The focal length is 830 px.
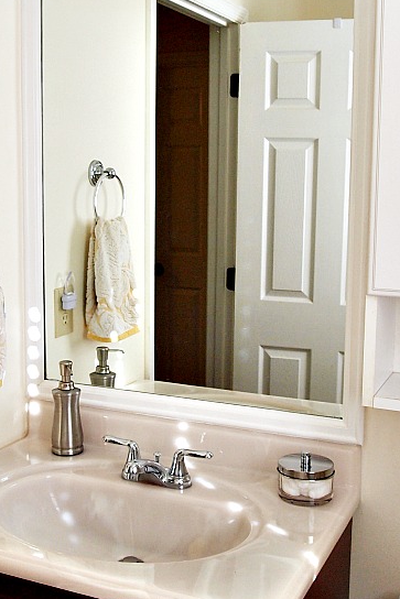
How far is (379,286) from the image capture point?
139cm

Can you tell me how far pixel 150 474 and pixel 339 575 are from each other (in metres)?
0.40

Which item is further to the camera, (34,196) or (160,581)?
(34,196)

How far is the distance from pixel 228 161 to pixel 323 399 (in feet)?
1.68

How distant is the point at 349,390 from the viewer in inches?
64.0

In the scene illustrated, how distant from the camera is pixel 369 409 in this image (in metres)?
1.62

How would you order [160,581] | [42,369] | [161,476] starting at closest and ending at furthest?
[160,581] → [161,476] → [42,369]

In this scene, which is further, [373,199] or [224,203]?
[224,203]

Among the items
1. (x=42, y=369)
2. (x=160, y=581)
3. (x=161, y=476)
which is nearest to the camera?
(x=160, y=581)

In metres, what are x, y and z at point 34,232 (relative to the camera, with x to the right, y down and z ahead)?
(-0.38, -0.15, 1.88)

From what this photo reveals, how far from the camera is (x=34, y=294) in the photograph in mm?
1897

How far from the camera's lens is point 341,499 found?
159cm

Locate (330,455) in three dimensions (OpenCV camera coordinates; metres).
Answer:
(0.25, 0.30, 1.65)

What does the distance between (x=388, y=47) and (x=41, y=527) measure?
1.09m

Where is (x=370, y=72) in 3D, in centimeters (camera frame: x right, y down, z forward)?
(31, -42, 154)

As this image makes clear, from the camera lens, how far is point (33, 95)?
1839 mm

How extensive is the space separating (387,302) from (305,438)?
346 mm

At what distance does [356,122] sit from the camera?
1564mm

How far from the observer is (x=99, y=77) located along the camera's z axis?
1817mm

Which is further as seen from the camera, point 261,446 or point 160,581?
point 261,446

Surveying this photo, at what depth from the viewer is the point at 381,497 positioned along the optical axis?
1639mm

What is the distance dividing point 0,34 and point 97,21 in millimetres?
213

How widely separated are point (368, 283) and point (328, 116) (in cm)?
37
